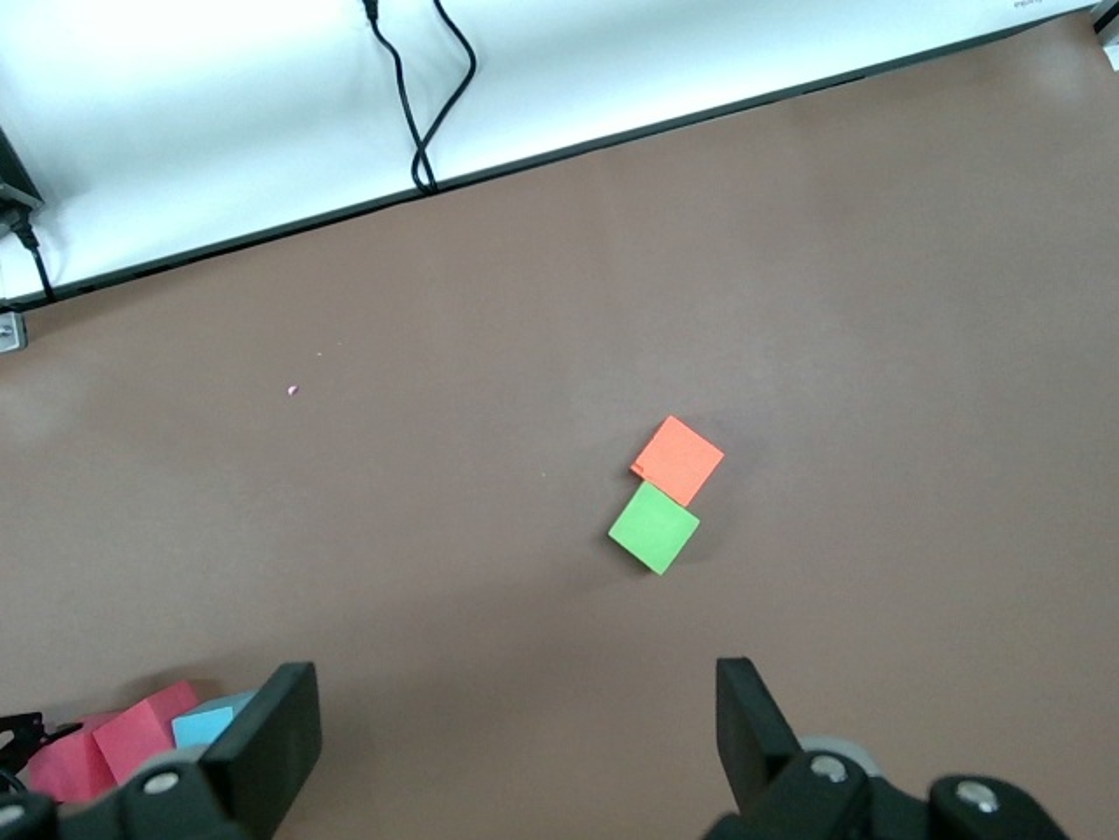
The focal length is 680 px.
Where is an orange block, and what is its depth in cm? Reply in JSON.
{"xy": [677, 459], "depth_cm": 59.4}
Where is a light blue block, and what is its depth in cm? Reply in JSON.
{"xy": [200, 727], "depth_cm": 58.4}
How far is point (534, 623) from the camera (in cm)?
65.2
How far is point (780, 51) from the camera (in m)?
0.679
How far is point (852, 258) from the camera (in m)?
0.658
